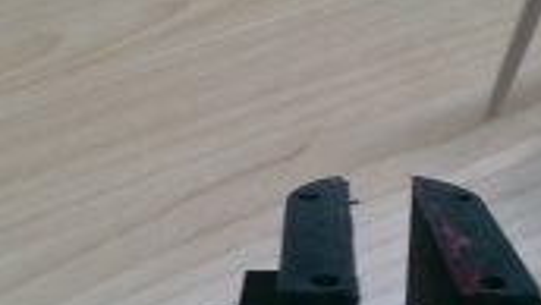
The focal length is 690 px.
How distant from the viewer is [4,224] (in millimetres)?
187

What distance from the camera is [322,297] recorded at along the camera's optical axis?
0.077 metres

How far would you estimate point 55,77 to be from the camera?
9.24 inches

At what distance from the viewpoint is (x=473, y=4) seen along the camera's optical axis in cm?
26.9

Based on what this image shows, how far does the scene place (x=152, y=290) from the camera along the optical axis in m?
0.170

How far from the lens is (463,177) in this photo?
19.9 centimetres

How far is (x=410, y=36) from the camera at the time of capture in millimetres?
253

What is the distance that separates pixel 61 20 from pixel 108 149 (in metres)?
0.075

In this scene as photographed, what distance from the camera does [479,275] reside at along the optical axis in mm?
76

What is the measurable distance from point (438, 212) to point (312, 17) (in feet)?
0.587

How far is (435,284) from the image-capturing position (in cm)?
8.5

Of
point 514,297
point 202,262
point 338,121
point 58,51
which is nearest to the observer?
point 514,297

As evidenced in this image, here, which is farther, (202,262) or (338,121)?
(338,121)

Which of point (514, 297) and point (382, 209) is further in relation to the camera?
point (382, 209)

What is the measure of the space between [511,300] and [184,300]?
4.32 inches

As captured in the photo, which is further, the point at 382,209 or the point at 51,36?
the point at 51,36

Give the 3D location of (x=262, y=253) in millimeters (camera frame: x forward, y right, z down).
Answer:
(179, -2, 27)

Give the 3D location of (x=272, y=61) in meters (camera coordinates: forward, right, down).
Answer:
(0.241, 0.001, -0.031)

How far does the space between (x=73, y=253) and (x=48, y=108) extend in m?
0.061

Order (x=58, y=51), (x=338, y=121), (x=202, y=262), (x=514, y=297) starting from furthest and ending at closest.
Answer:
1. (x=58, y=51)
2. (x=338, y=121)
3. (x=202, y=262)
4. (x=514, y=297)

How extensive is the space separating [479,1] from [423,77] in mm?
58

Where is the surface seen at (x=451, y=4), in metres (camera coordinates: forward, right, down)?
(0.269, 0.071, -0.058)
